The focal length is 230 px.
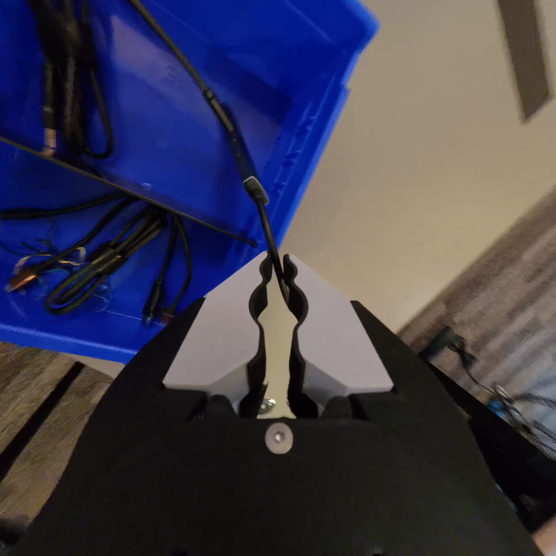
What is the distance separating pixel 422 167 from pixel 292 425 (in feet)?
1.07

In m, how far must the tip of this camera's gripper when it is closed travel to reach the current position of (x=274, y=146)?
0.14

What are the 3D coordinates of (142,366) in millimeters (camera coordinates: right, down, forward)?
(-40, 26, 68)

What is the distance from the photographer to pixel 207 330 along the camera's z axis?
8.0 cm

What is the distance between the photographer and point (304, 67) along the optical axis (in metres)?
0.18

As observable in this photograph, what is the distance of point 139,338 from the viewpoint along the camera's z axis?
228 mm

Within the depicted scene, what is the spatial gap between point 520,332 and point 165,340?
2.38 metres

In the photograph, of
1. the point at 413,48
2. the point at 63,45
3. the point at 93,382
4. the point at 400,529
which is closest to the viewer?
the point at 400,529

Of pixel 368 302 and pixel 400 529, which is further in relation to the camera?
pixel 368 302

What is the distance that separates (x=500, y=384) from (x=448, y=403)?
8.377 feet

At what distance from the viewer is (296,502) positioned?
0.135ft

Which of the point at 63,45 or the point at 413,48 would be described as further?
the point at 413,48

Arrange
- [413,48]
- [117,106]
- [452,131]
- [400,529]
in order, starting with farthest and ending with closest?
[452,131]
[413,48]
[117,106]
[400,529]

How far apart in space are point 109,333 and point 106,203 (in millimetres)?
119

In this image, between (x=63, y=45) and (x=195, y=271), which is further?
(x=195, y=271)

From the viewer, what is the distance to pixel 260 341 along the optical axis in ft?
0.25

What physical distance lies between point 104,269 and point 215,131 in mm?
155

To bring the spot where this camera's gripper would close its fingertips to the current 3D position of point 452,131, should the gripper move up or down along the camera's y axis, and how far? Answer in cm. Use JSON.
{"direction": "up", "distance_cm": 15.6}

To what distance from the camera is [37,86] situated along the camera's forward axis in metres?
0.17

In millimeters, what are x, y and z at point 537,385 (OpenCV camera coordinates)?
(2208, 911, 1982)

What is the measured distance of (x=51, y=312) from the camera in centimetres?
19.5

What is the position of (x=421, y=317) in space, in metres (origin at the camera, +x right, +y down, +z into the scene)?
(0.825, 0.229, 1.344)

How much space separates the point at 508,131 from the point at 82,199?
479 millimetres

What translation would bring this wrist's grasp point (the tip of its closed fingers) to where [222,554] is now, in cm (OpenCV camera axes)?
(-0.9, 5.8, -11.6)

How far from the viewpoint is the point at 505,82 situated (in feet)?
0.88

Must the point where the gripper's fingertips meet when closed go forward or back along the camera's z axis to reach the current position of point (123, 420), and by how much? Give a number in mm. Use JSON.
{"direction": "back", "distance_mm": 97}

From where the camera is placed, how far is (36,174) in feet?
0.62
